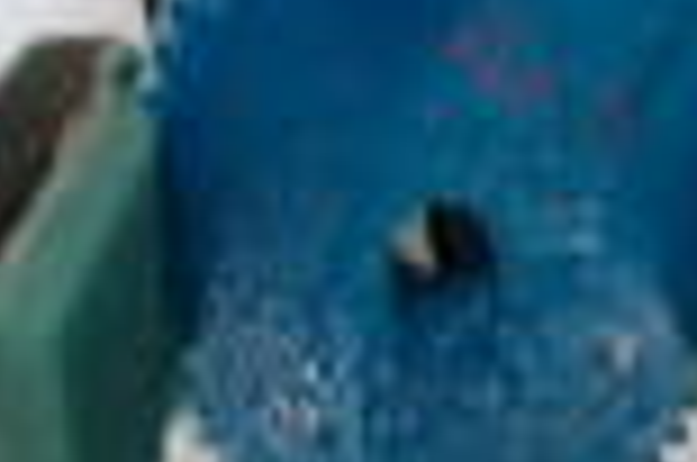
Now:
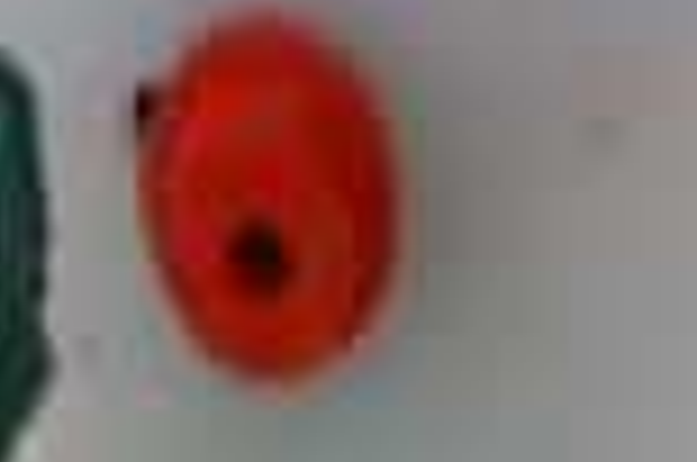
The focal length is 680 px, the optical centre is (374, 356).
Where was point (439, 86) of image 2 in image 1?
out of view
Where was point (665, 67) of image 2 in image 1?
out of view
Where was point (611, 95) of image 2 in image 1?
out of view
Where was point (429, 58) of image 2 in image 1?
out of view
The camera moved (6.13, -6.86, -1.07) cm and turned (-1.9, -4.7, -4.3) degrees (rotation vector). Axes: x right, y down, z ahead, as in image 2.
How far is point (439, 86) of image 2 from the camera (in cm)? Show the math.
Same point in image 1: out of view, so can't triangulate
Depth by eye ≈ 26.9 cm
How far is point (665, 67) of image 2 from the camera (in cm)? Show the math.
Same point in image 1: out of view, so can't triangulate
Depth by eye ≈ 25.6 cm
